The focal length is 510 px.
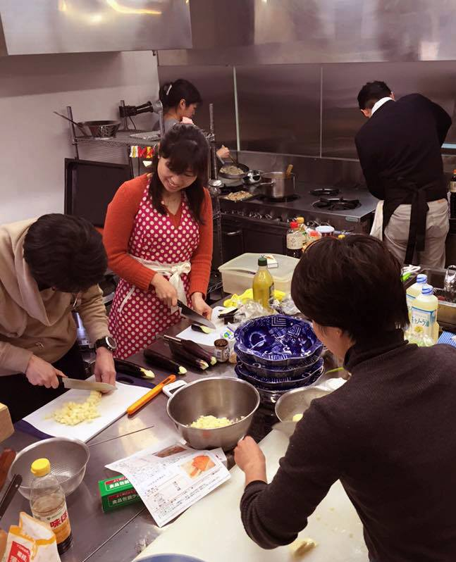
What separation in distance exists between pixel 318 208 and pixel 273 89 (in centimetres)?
140

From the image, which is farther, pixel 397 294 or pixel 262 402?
pixel 262 402

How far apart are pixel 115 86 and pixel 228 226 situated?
1.48 m

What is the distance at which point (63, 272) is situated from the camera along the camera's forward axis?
58.1 inches

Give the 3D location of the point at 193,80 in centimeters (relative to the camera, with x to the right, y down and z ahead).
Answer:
(-33, -191, 489)

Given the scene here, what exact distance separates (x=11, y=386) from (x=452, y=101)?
3.48 metres

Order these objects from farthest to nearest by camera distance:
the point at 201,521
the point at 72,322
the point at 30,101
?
the point at 30,101 > the point at 72,322 > the point at 201,521

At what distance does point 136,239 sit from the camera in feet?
7.36

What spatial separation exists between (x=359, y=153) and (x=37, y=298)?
103 inches

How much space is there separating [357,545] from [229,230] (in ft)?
10.4

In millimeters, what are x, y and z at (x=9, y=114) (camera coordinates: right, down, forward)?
(-1478, -1128, 3473)

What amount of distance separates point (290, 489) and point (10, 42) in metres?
3.06

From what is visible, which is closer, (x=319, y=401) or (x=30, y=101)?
(x=319, y=401)

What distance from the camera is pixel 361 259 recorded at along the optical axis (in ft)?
3.08

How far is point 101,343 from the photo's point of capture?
189 cm

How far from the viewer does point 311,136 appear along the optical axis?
4.47 meters

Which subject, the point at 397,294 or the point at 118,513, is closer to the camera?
the point at 397,294

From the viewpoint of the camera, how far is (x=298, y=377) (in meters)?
1.55

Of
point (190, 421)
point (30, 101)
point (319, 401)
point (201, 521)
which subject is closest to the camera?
point (319, 401)

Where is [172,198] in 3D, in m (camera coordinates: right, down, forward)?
(-0.25, -0.36, 2.27)

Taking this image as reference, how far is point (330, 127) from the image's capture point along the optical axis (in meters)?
4.33

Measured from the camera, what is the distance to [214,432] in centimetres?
135

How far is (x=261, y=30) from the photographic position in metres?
4.10
